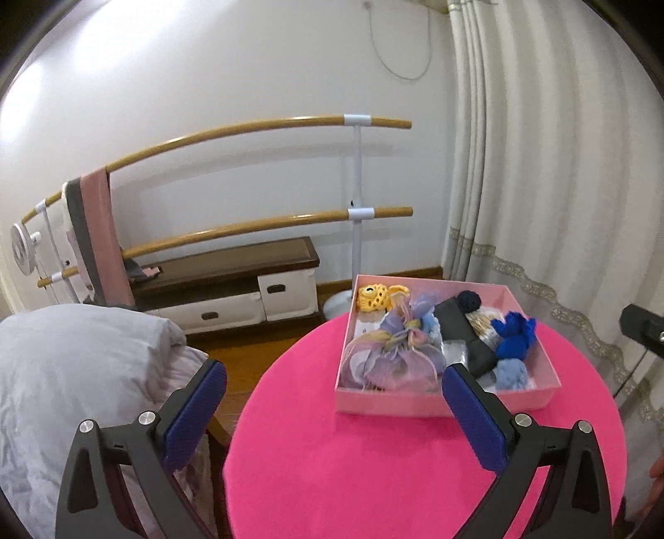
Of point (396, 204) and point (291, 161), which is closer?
point (291, 161)

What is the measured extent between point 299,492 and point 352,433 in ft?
0.278

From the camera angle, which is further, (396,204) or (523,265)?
(396,204)

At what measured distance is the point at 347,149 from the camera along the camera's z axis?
1245 mm

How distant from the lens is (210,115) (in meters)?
0.958

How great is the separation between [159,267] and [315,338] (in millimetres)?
1335

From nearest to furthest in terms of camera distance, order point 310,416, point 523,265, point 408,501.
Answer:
1. point 408,501
2. point 310,416
3. point 523,265

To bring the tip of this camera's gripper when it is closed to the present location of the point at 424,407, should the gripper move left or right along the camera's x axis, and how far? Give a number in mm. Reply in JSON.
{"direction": "right", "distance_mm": 93}

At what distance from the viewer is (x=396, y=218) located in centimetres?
156.3

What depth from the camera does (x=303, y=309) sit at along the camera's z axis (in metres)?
1.332

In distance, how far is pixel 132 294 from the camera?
1.071m

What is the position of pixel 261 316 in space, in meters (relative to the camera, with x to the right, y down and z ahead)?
(-0.373, 0.132, 1.266)

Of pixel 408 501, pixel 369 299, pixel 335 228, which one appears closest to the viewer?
pixel 408 501

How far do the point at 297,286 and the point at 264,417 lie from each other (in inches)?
39.73

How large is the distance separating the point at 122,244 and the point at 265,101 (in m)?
1.140

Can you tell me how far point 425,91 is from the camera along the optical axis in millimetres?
1143

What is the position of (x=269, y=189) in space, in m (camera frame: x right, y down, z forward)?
(-0.347, -0.530, 1.263)

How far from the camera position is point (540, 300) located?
0.920m

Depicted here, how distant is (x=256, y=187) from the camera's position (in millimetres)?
1239

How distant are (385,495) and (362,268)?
1.557 m

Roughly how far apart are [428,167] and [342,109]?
2.106 feet

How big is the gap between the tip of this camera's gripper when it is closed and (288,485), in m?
0.167

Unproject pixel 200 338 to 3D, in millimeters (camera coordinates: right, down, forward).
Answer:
(-783, 282, 1348)

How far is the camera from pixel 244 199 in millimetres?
1253

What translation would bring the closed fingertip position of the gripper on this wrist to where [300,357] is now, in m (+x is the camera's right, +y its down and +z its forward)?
(-0.046, 0.055, 0.208)

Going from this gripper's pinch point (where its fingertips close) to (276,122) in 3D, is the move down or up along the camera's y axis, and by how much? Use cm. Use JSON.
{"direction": "up", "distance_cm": 70.1}
